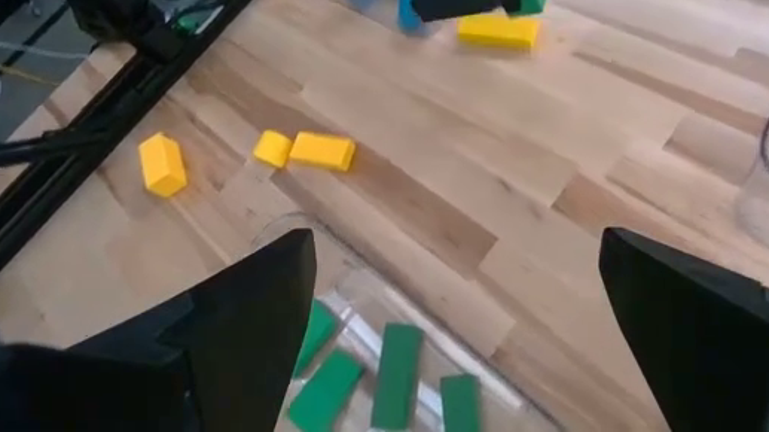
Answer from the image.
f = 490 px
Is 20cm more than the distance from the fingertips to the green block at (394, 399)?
No
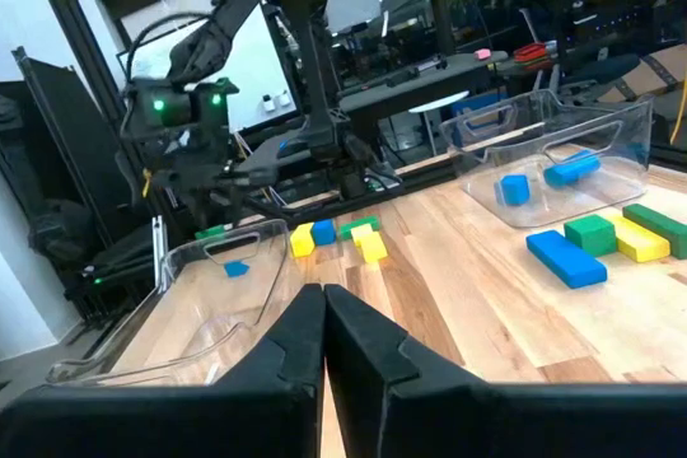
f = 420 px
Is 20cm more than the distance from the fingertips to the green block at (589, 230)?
No
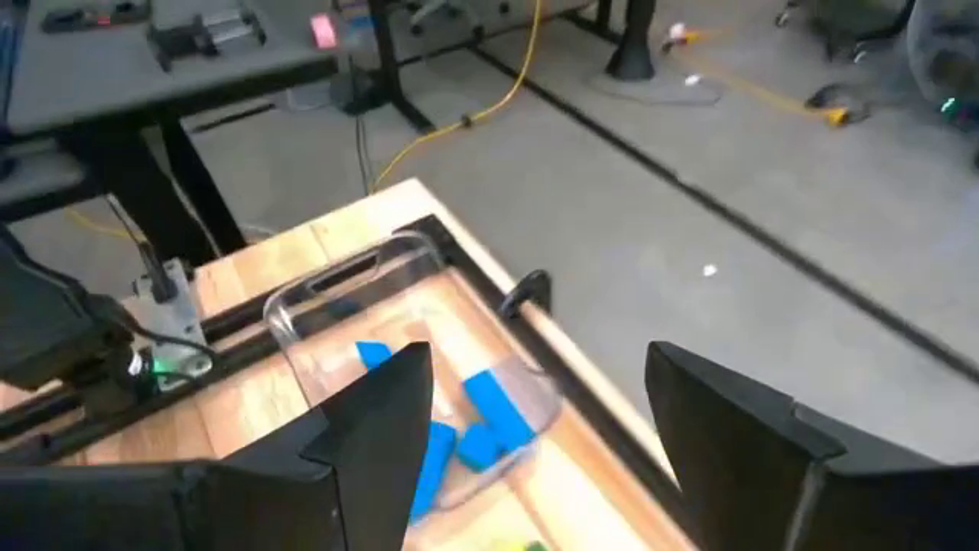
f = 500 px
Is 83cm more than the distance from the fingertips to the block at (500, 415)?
Yes
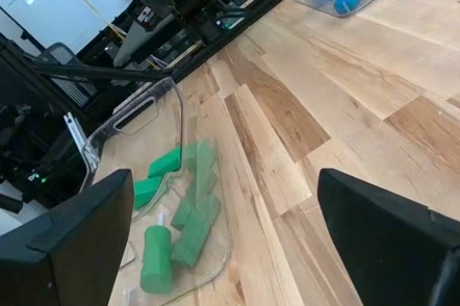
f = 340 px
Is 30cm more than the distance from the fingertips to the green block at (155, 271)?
Yes
